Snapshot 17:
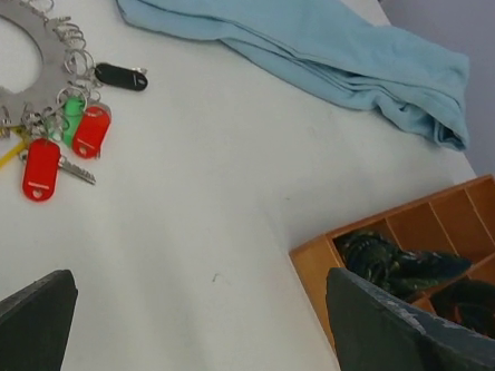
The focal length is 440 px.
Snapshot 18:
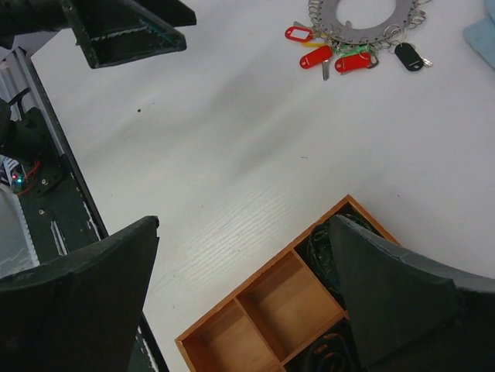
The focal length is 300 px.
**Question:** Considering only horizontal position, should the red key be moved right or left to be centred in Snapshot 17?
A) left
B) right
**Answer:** B

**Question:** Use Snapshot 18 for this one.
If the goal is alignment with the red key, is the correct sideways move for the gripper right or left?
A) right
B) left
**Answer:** A

